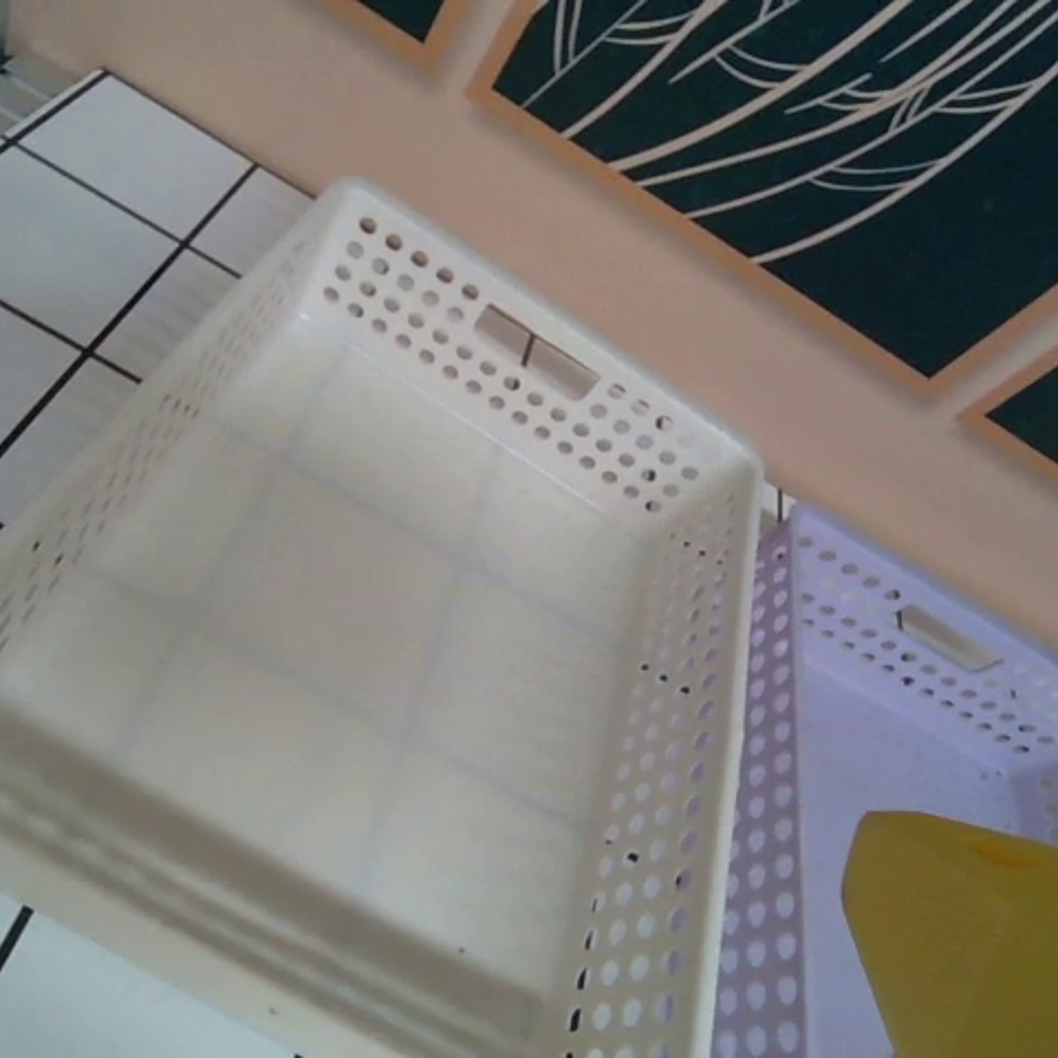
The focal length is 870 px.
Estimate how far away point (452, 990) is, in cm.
31.2
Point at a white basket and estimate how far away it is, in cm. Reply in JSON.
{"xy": [331, 699], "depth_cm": 35.2}
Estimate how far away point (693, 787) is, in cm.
33.0
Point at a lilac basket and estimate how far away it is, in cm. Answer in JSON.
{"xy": [895, 699], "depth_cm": 50.7}
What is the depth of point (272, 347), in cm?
44.0
